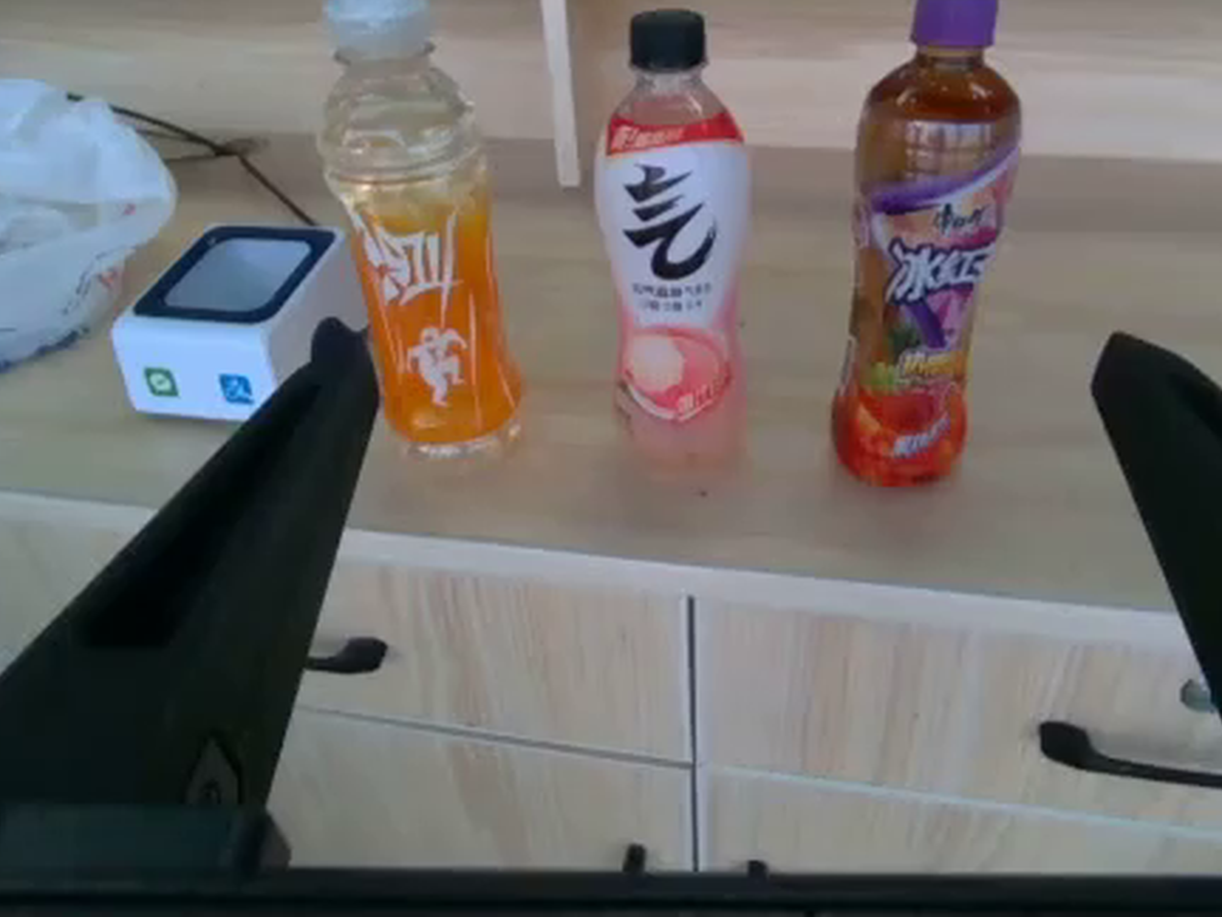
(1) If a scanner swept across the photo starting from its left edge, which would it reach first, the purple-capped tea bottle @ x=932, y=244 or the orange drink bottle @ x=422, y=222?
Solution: The orange drink bottle
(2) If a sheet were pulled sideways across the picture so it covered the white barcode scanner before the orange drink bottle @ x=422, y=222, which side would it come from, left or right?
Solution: Left
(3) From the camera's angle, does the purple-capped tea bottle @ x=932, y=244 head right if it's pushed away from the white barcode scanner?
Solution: Yes
